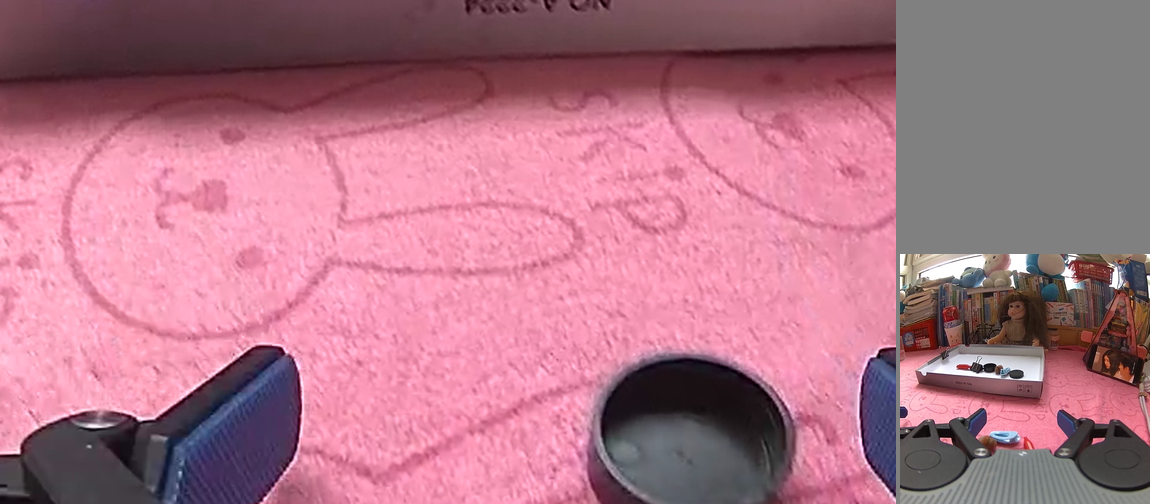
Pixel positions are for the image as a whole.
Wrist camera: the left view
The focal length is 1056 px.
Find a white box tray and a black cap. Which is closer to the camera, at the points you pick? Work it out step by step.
White box tray: pixel (492, 22), depth ≈ 26.0 cm
Black cap: pixel (689, 464), depth ≈ 16.5 cm
Comparison: 16.5 < 26.0
Closer: black cap
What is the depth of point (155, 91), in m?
0.243
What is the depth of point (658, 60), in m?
0.278
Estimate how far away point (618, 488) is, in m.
0.153
